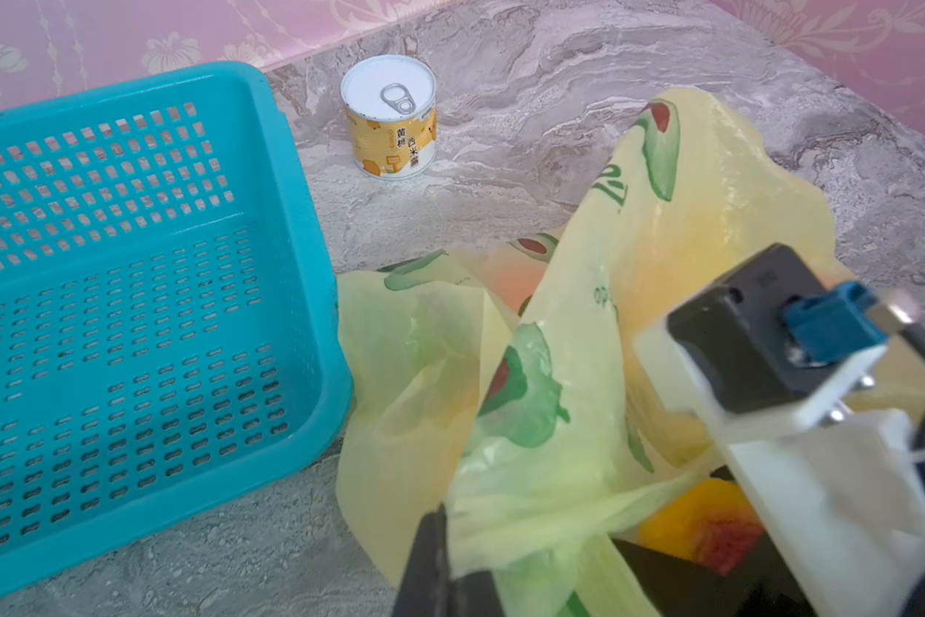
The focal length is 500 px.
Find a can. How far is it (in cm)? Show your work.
Pixel: (389, 84)
Endpoints: (348, 117), (436, 115)
Size in the image = √((436 - 348)² + (117 - 115)²) = 88 px
Actual size ≈ 6.8 cm
Depth = focal length · actual size / size in the image = 500 · 6.8 / 88 = 38.6 cm
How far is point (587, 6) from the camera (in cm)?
56.4
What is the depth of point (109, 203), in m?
0.35
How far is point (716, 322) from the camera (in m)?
0.13
